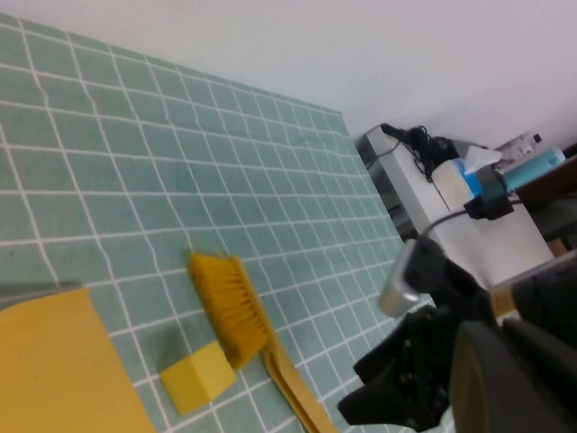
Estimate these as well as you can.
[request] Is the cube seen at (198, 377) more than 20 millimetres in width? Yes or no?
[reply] Yes
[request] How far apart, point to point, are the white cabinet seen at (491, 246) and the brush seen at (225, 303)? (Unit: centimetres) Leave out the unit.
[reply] 102.2
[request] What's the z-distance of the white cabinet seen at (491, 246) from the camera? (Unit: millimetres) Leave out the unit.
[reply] 1338
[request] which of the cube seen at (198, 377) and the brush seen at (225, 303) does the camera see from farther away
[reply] brush
